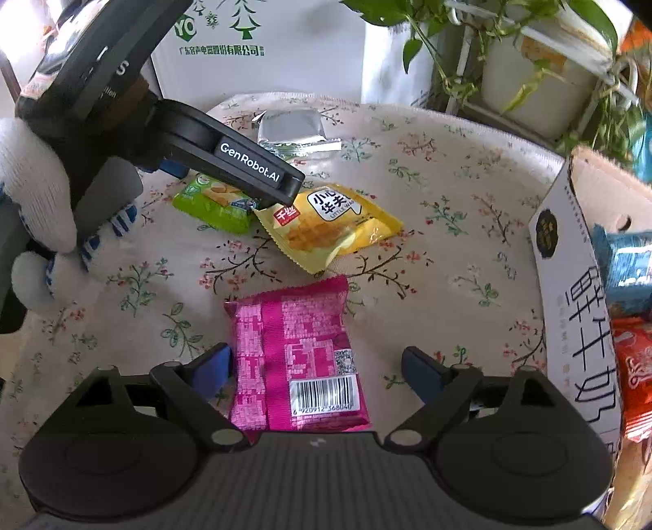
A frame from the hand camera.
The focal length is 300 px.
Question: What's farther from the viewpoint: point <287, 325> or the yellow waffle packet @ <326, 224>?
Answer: The yellow waffle packet @ <326, 224>.

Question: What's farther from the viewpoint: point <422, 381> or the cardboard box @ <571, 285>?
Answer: The cardboard box @ <571, 285>.

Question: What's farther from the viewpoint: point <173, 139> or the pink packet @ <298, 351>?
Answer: The pink packet @ <298, 351>.

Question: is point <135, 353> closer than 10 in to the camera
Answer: Yep.

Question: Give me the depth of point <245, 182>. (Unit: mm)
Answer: 139 mm.

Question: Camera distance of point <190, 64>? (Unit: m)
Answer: 0.417 m.

